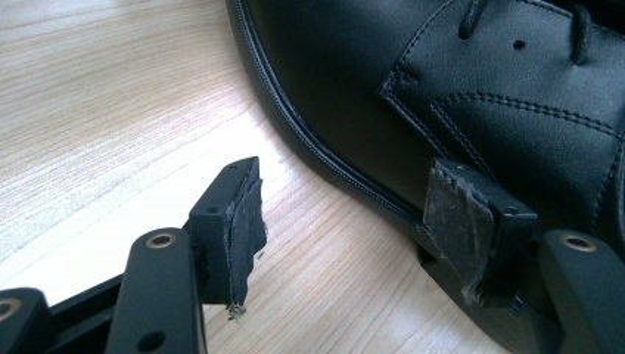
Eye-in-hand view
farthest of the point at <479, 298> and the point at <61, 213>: point at <61, 213>
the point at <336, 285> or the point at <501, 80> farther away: point at <336, 285>
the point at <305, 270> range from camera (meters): 0.145
